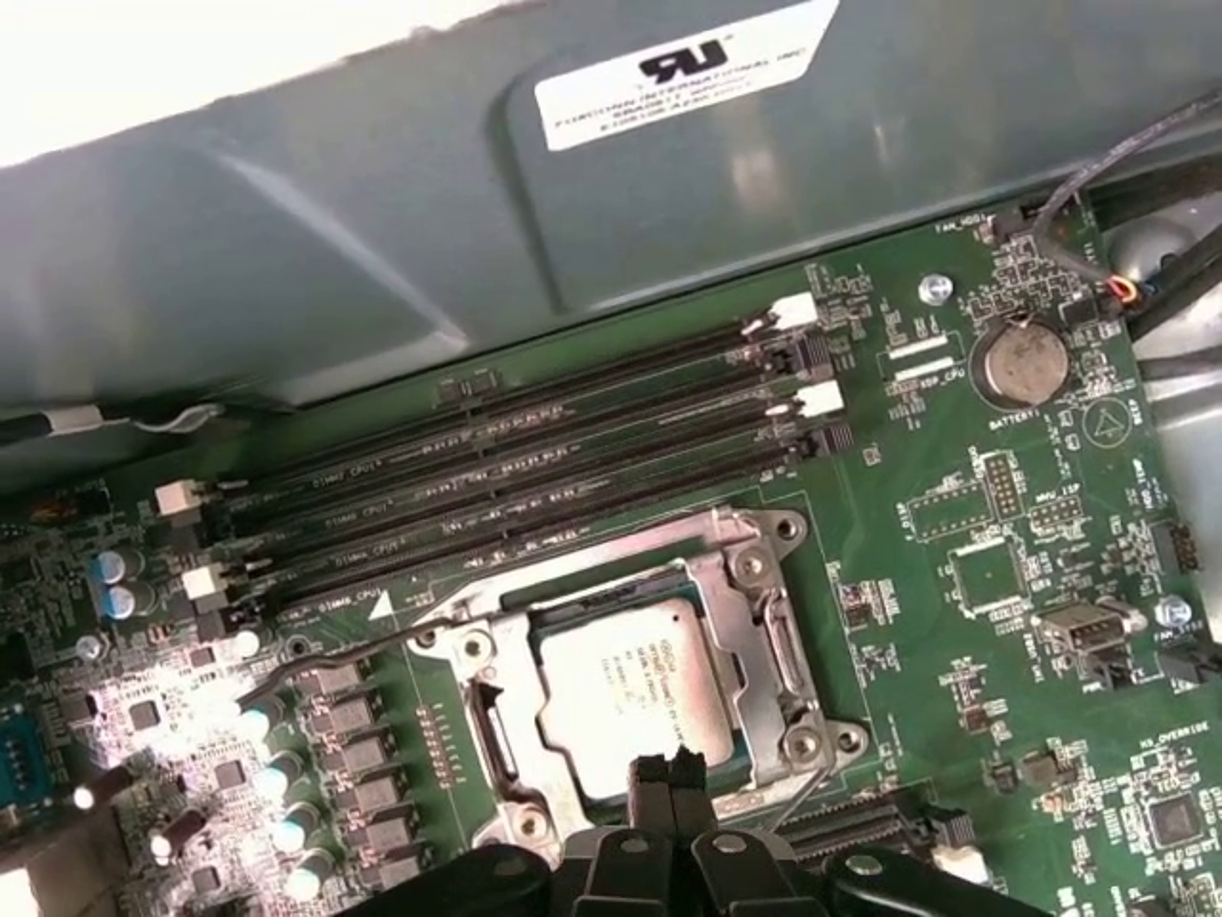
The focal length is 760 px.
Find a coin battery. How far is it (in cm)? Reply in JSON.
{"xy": [1012, 356], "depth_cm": 18.1}
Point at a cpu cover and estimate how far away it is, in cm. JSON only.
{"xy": [762, 640], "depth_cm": 18.2}
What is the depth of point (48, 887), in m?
0.17
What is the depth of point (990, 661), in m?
0.19
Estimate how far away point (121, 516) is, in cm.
18.9
